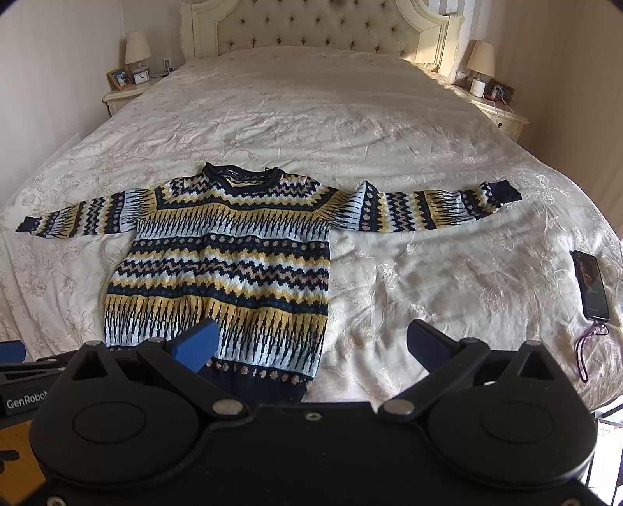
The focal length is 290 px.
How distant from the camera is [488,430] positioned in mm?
43

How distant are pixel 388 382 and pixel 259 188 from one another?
0.47 meters

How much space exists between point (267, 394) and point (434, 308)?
28.2 cm

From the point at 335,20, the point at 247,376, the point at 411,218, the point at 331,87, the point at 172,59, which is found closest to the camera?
the point at 247,376

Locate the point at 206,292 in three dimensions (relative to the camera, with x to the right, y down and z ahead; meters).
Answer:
(-0.165, 0.057, 0.417)

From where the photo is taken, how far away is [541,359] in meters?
0.07

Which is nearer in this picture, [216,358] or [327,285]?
[216,358]

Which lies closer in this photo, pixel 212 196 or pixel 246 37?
pixel 212 196

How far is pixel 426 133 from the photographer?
2.899 ft

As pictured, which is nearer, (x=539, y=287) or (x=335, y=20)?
(x=539, y=287)

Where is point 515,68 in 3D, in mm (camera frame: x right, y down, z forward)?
(1479, -1380, 1409)

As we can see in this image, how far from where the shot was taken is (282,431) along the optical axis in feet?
0.17

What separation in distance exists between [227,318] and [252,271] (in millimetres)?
92

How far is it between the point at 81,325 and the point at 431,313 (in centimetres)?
59.2

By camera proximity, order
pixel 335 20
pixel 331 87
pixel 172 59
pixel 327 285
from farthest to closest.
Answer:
pixel 172 59 > pixel 335 20 > pixel 331 87 > pixel 327 285

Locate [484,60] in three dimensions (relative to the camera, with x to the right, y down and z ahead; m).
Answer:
(1.154, -1.331, 1.385)

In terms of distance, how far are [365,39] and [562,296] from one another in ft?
6.03

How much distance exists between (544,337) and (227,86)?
1465 mm

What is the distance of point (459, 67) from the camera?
1.56 m

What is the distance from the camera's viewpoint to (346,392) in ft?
1.21

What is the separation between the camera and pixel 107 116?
1.54 m

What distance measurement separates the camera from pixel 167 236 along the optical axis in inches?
20.18

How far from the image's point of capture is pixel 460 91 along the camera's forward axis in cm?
125.3
